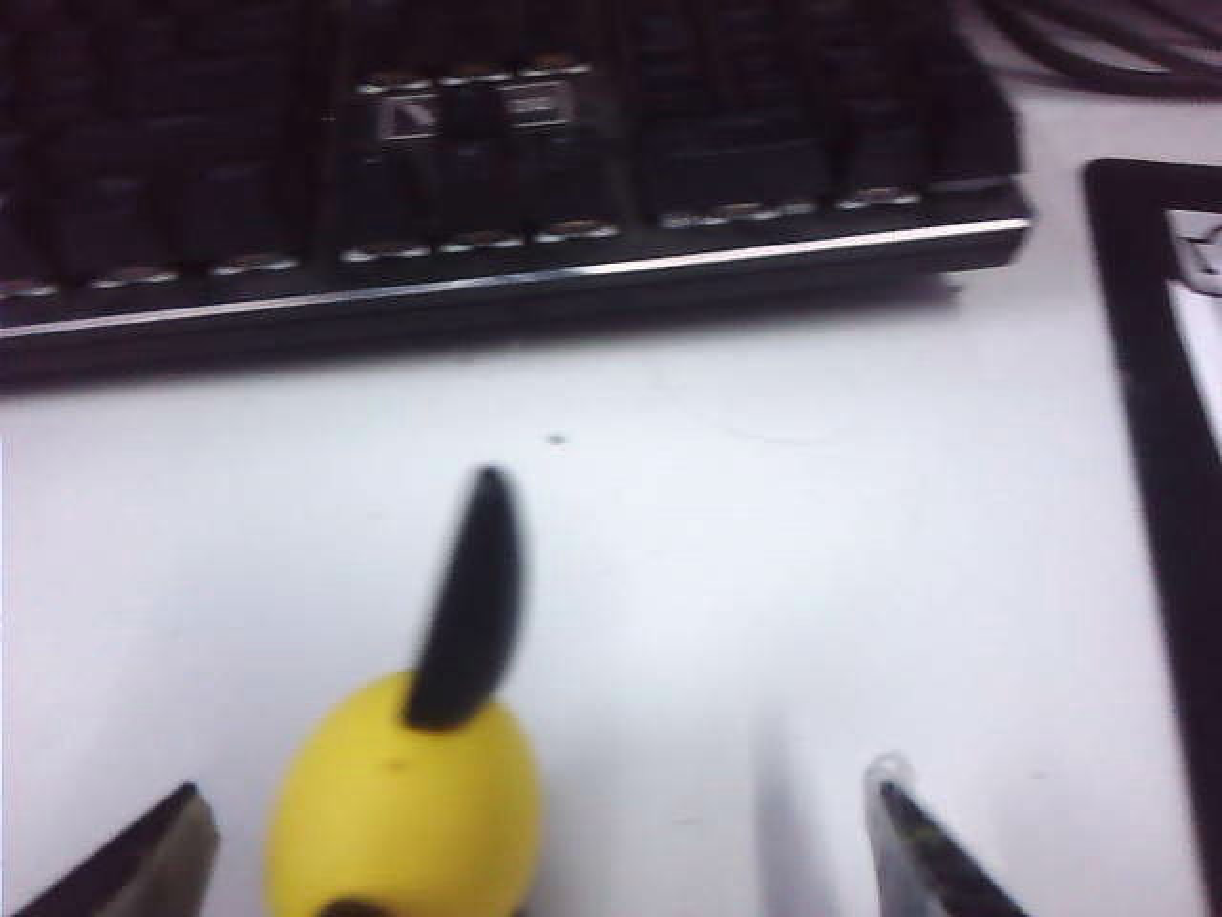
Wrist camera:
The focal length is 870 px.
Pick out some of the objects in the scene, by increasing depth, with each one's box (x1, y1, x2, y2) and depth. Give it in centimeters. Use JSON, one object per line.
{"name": "yellow toy with black stem", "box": [267, 470, 540, 917], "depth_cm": 8.7}
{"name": "black keyboard", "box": [0, 0, 1029, 374], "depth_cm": 17.1}
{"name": "black mouse pad", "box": [1085, 159, 1222, 913], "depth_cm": 21.9}
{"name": "black cable", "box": [980, 0, 1222, 97], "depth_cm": 27.0}

